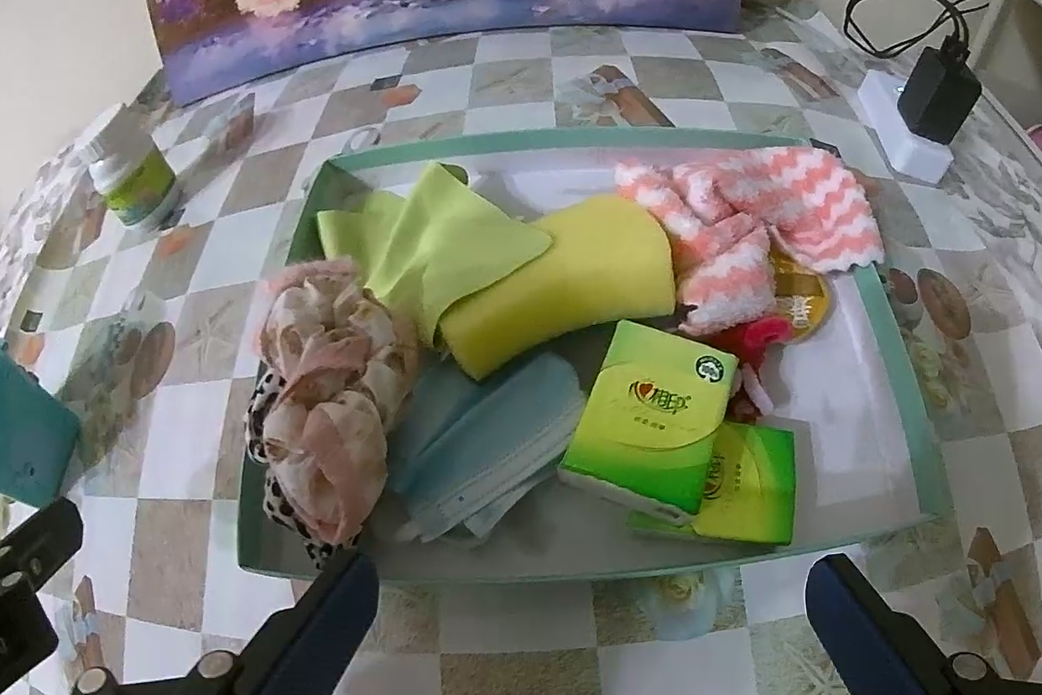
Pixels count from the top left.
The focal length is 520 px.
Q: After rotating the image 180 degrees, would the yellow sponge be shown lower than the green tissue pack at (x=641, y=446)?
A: yes
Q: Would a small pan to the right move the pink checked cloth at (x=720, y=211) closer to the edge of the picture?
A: no
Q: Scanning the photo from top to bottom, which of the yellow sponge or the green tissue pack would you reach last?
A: the green tissue pack
